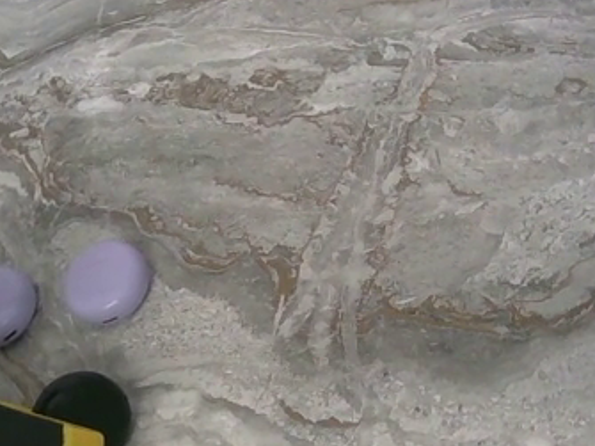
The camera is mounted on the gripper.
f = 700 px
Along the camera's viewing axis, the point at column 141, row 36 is 49.8cm out.
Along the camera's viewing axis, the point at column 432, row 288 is 33.6cm out.
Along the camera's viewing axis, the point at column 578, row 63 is 37.8cm out.
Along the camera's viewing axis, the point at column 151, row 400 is 34.9cm out.
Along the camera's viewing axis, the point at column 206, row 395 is 34.1cm out.
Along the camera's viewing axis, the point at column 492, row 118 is 37.6cm out.
